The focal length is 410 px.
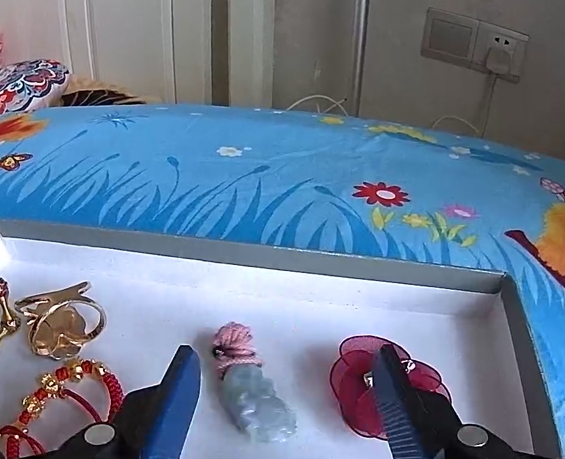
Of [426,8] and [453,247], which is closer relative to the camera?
[453,247]

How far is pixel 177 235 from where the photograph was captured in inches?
7.67

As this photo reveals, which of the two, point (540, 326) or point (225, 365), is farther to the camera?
point (540, 326)

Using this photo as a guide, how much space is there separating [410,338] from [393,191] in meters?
0.141

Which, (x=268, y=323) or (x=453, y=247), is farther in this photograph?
(x=453, y=247)

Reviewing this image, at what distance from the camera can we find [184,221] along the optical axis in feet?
0.851

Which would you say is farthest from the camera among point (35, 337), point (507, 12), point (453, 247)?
point (507, 12)

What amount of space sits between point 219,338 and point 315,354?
0.138ft

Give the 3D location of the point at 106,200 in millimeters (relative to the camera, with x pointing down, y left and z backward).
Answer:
(-22, 126, -277)

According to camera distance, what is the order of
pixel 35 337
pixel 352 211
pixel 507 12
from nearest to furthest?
1. pixel 35 337
2. pixel 352 211
3. pixel 507 12

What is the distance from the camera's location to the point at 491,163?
0.345 m

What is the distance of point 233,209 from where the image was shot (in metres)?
0.270

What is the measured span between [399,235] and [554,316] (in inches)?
4.33

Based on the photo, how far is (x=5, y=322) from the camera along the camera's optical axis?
0.557 ft

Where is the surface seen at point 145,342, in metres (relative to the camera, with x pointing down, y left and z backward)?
(0.051, 0.062, -0.175)

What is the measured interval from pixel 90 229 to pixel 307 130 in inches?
8.80

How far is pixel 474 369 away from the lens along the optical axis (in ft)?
0.546

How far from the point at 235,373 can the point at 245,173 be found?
0.181 metres

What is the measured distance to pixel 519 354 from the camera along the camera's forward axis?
15.2cm

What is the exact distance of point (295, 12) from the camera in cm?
66.3

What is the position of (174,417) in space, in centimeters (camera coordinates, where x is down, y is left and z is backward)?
(4.2, 2.4, -8.3)

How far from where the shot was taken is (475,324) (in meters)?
0.184

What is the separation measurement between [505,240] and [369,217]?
98mm
